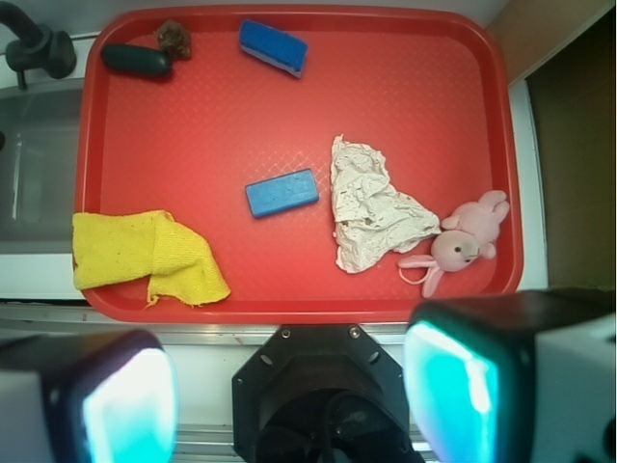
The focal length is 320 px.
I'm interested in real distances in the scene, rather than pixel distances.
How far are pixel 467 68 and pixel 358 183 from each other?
0.19m

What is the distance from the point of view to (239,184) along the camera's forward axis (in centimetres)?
31.3

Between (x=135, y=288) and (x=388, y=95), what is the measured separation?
0.32 m

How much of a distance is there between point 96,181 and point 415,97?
1.101 ft

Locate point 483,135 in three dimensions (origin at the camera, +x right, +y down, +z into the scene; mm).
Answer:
(203, -107, 328)

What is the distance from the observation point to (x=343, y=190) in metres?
0.30

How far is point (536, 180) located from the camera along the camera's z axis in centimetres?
33.3

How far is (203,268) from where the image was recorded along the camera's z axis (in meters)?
0.29

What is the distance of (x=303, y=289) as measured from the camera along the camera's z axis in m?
0.31

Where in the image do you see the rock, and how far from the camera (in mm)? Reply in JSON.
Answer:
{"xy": [174, 40], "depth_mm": 308}

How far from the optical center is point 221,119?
318mm

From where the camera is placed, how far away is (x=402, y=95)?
0.33m

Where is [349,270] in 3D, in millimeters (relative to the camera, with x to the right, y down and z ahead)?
(54, 33, 306)

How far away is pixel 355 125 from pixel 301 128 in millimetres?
55

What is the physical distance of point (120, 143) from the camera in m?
0.31
